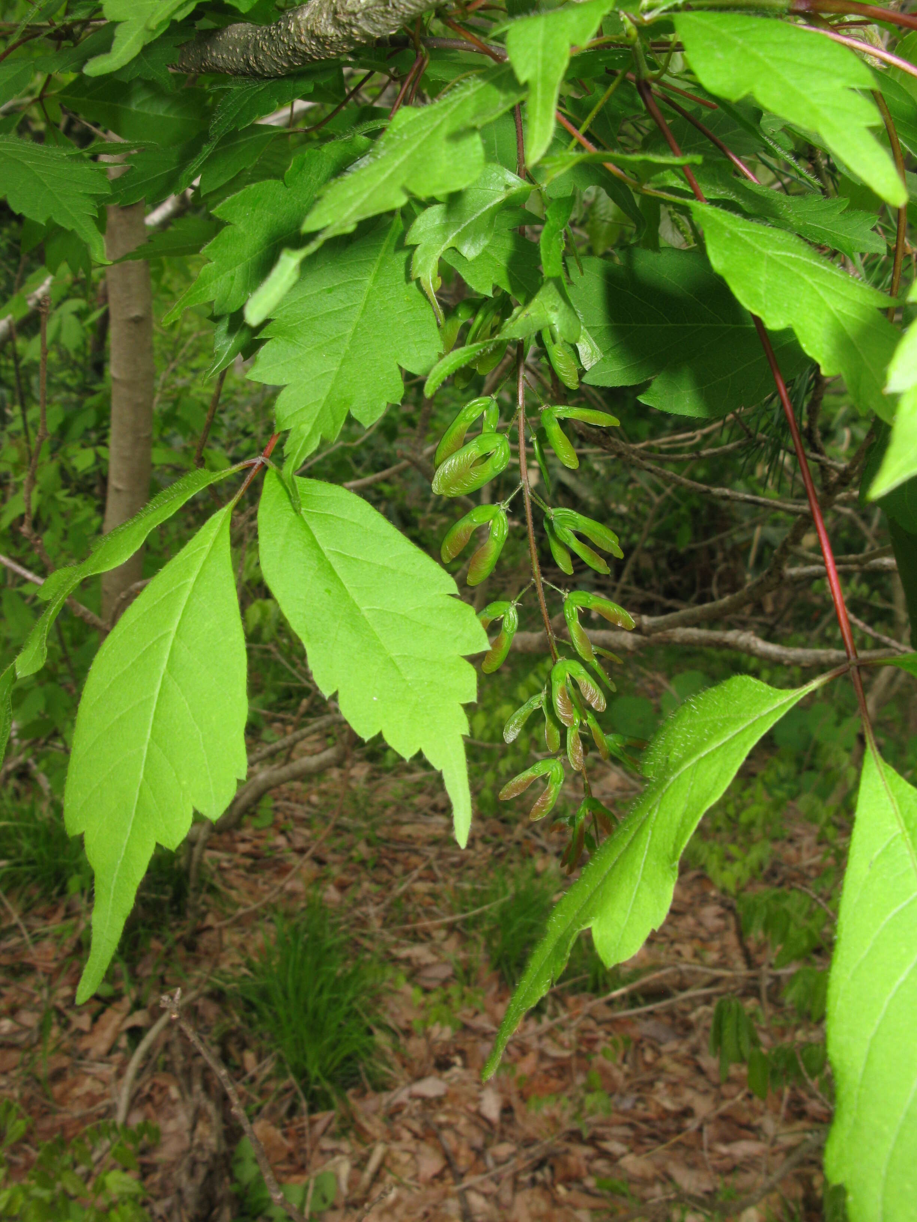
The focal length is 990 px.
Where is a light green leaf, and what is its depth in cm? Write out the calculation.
Pixel: (159, 728)
Edge pixels: (78, 1000), (229, 505)
Size in pixels = sqrt((229 - 78)^2 + (1000 - 505)^2) = 518 px
Physical size: about 8.9 cm
Distance = focal length * physical size / size in pixels = 990 * 8.9 / 518 = 17.0 cm
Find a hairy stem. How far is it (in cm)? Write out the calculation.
Pixel: (528, 496)
Edge pixels: (516, 345), (553, 660)
Size in pixels = sqrt((553 - 516)^2 + (660 - 345)^2) = 317 px
Physical size: about 5.6 cm
Distance = focal length * physical size / size in pixels = 990 * 5.6 / 317 = 17.5 cm
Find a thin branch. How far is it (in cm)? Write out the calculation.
Pixel: (793, 435)
Edge pixels: (647, 83), (867, 738)
Size in pixels = sqrt((867 - 647)^2 + (738 - 83)^2) = 691 px
Physical size: about 11.8 cm
Distance = focal length * physical size / size in pixels = 990 * 11.8 / 691 = 16.9 cm
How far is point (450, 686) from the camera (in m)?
0.170
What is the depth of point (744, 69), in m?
0.135
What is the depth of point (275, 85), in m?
0.202
